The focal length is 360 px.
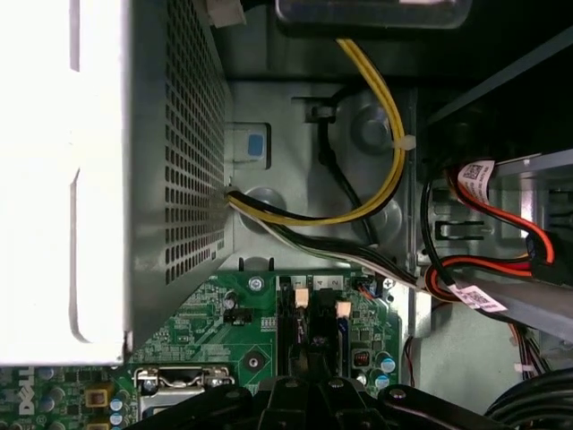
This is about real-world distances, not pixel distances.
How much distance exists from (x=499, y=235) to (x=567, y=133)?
0.111 m

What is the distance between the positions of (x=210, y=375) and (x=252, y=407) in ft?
0.350

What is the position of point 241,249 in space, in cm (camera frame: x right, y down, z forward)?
(-2.5, 1.7, 20.4)

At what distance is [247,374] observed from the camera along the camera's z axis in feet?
0.640

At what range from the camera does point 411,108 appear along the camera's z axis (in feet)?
0.672

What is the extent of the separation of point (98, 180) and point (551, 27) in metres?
0.164

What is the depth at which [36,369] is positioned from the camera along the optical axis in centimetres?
18.9

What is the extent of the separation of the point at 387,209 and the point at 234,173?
9.1 centimetres

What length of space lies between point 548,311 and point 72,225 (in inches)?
5.01

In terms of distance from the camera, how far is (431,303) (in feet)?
0.674

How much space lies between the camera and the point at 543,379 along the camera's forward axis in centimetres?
14.8

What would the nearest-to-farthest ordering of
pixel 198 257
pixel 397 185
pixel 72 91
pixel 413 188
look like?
pixel 72 91 → pixel 198 257 → pixel 397 185 → pixel 413 188

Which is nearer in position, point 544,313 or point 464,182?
point 544,313

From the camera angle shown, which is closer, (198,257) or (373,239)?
(198,257)

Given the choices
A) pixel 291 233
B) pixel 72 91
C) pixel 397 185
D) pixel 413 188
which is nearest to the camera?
pixel 72 91

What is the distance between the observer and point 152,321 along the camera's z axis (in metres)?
0.063

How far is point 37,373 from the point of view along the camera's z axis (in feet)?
0.621

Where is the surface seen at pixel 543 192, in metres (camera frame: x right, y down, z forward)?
(0.153, -0.017, 0.208)

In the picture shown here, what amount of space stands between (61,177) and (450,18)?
2.53 inches

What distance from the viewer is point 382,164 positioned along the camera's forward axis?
0.683ft

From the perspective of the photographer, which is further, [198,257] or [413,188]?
[413,188]

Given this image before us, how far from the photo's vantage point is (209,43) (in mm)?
121

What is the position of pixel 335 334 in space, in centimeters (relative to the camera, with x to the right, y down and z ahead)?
(2.6, 6.0, 18.7)
